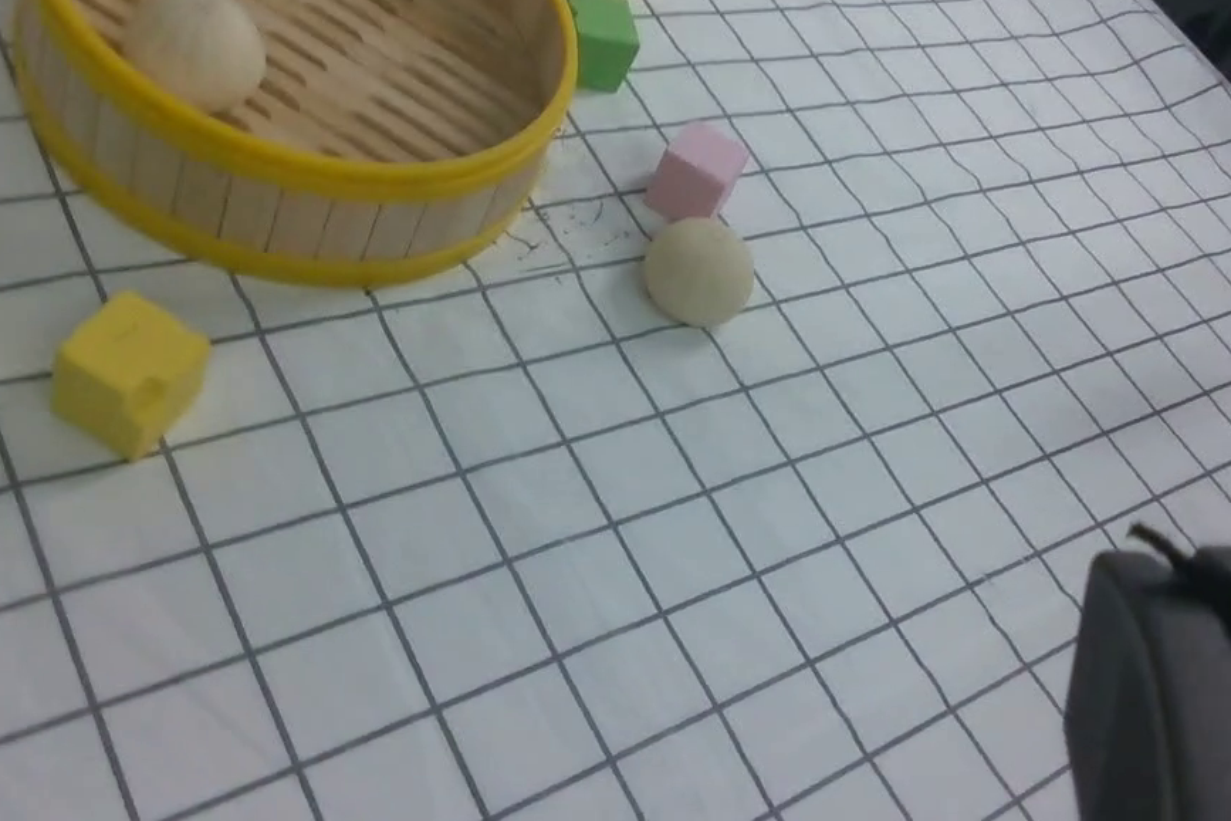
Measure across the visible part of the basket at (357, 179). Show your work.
Actual size: about 21.4 cm
Edges: (17, 12), (573, 81)
Size in the image = sqrt((573 - 17)^2 + (81 - 12)^2) = 560 px
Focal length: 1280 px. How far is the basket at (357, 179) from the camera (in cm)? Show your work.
Distance = focal length * actual size / size in the image = 1280 * 21.4 / 560 = 48.9 cm
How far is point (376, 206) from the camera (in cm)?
48.7
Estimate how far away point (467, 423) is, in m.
0.500
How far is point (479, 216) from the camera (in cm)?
53.2
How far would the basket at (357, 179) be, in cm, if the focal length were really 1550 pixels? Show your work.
Distance = focal length * actual size / size in the image = 1550 * 21.4 / 560 = 59.2 cm
